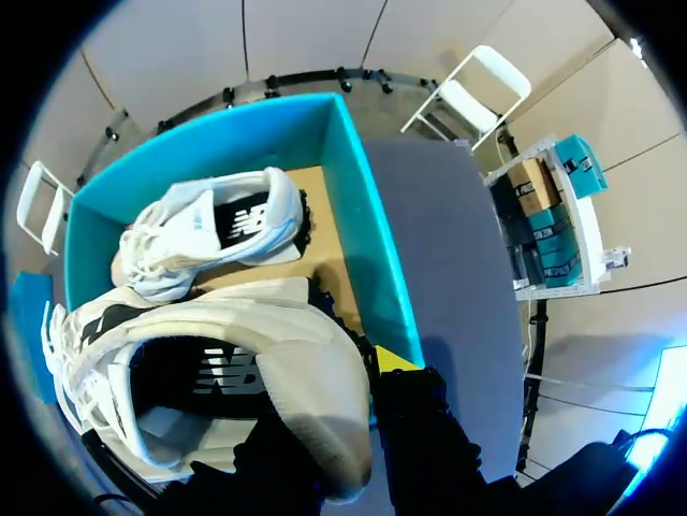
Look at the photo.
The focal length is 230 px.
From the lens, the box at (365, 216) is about 7.5 in away.
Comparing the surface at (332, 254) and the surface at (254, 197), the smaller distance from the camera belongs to the surface at (254, 197).
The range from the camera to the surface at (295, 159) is 10.6 in.
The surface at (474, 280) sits 13.8 in from the camera.
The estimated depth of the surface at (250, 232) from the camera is 9.2 in.
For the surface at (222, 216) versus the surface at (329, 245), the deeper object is the surface at (329, 245).
